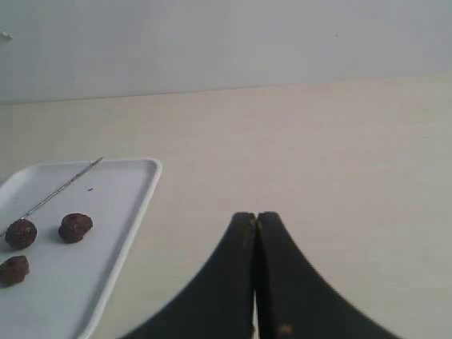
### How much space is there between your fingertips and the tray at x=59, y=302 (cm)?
The gap is 29.6cm.

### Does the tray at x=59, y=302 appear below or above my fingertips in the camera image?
The tray at x=59, y=302 appears below the fingertips in the camera image.

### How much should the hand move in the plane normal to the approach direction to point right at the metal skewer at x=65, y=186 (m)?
It's 0.225m to the left and 0.159m down in the gripper's frame.

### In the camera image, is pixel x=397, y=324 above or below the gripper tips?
Pixel x=397, y=324 appears below the gripper tips in the camera image.

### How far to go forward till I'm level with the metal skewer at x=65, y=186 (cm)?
Approximately 32.9cm.

